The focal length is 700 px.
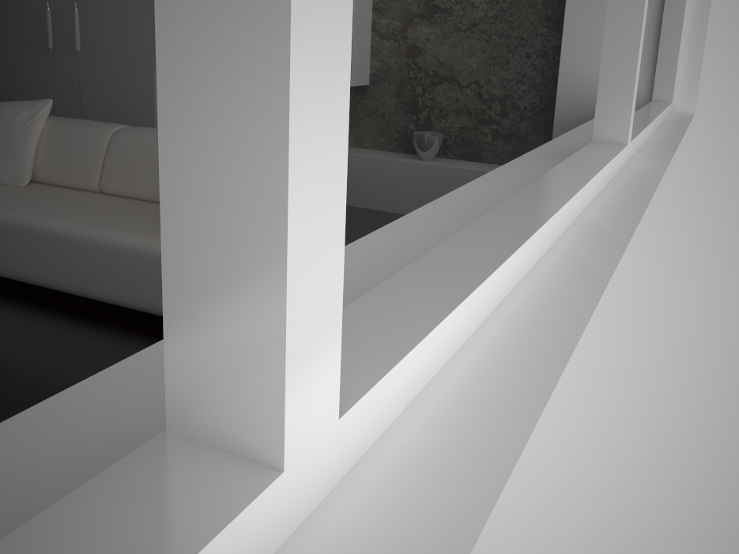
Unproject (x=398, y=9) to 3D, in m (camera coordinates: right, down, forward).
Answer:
(0.21, -1.91, 4.80)

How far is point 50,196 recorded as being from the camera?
3494 mm

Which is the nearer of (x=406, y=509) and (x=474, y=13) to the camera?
(x=406, y=509)

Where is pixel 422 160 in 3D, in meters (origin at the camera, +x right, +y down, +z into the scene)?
(0.37, -0.82, 4.85)

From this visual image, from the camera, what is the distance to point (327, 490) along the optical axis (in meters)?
0.59

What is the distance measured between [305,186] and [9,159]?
3.80 meters

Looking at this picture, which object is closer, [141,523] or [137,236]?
[141,523]

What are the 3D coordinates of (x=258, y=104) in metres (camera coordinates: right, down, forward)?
(-0.07, -0.11, 0.44)

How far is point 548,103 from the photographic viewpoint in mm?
4526

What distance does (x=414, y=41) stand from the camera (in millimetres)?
4815

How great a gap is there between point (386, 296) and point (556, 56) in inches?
159

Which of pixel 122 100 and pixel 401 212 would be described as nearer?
pixel 401 212

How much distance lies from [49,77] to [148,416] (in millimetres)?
6398

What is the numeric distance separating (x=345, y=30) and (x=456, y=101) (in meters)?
4.51

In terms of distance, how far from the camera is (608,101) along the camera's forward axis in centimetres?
215

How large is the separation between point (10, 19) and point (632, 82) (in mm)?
6061

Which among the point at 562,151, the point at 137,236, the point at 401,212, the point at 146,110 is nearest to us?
the point at 562,151

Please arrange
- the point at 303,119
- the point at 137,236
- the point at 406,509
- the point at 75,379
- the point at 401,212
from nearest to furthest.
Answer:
the point at 303,119
the point at 406,509
the point at 75,379
the point at 137,236
the point at 401,212

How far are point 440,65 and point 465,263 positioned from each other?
4091 millimetres

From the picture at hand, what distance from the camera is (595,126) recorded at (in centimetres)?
219

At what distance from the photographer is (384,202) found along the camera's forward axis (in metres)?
4.98

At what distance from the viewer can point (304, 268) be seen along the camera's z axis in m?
0.49

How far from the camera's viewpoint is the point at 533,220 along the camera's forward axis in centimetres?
123
